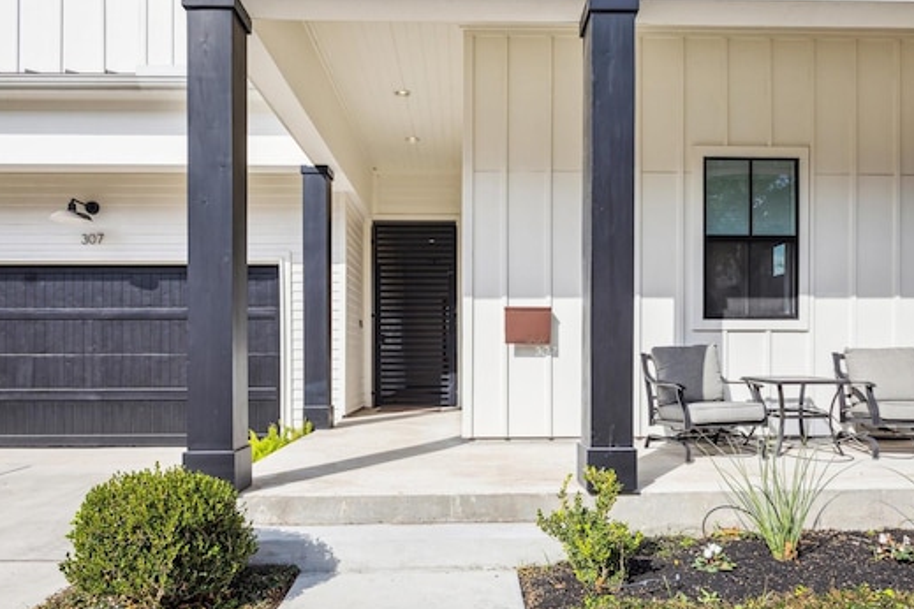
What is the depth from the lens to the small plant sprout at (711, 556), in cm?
302.1
